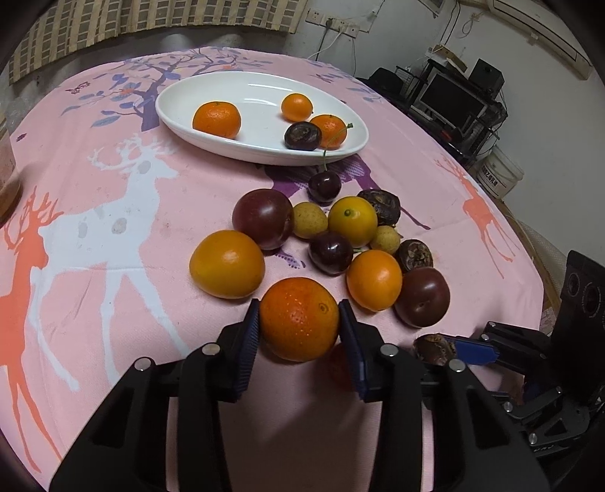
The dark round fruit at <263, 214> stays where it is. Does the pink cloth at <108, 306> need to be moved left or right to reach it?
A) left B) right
B
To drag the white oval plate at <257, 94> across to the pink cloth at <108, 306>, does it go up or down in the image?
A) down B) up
A
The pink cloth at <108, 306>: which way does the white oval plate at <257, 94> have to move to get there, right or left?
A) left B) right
A
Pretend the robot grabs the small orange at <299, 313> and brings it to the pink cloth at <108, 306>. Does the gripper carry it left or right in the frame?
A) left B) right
A
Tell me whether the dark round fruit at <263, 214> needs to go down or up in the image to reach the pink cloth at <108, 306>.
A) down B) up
A
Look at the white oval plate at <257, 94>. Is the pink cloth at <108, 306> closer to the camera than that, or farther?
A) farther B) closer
B
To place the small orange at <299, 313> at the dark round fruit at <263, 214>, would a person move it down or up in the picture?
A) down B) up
B
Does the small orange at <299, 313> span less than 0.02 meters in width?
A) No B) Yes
A
